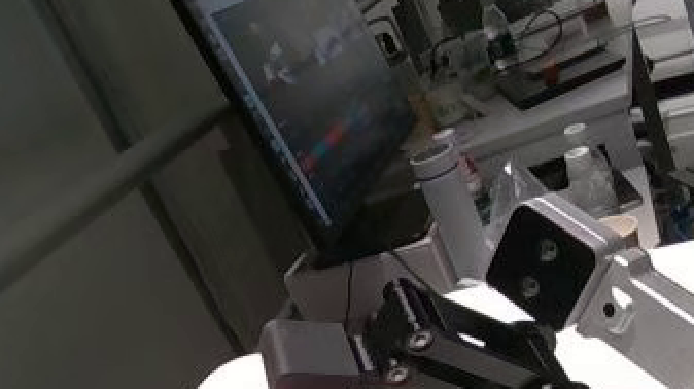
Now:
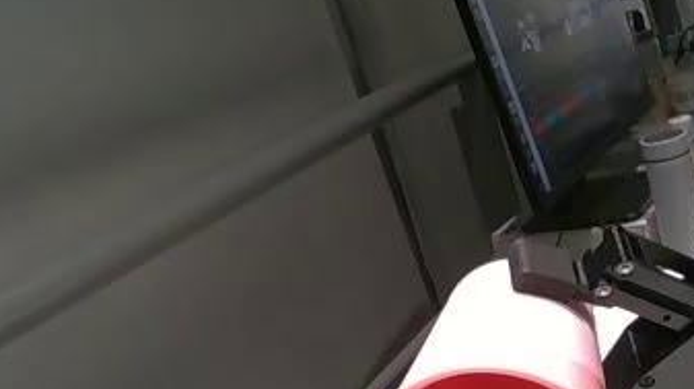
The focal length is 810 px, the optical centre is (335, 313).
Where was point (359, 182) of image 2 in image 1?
[135, 244]
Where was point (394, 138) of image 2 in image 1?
[165, 191]
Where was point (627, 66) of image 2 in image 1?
[386, 88]
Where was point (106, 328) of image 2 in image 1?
out of view
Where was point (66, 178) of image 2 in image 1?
out of view
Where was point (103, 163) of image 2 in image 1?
out of view
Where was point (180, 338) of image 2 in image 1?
out of view
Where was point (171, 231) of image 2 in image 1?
out of view
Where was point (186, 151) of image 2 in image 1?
out of view
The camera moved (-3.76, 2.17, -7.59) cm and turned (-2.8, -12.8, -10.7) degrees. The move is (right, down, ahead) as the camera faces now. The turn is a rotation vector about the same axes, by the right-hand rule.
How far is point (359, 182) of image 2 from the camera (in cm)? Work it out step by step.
Same point in image 1: (135, 244)
Lens distortion: small
With the camera's turn undone = (135, 244) rotated by (2.8, 12.8, 10.7) degrees = (338, 188)
Parallax in x = 338 - 359 = -21 px
Pixels from centre = 338 - 335 = 3 px
Depth = (focal length * move right - pixels from centre * move ahead) / parallax = (810 * (-3.76) - 3 * (-7.59)) / (-21) = (-3045.6 - (-22.77)) / (-21) = -3022.83 / (-21) = 143.9 cm
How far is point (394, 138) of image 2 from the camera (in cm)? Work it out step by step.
Same point in image 1: (165, 191)
Lens distortion: small
With the camera's turn undone = (165, 191) rotated by (2.8, 12.8, 10.7) degrees = (376, 140)
Parallax in x = 376 - 394 = -18 px
Pixels from centre = 376 - 335 = 41 px
Depth = (focal length * move right - pixels from centre * move ahead) / parallax = (810 * (-3.76) - 41 * (-7.59)) / (-18) = (-3045.6 - (-311.19)) / (-18) = -2734.41 / (-18) = 151.9 cm
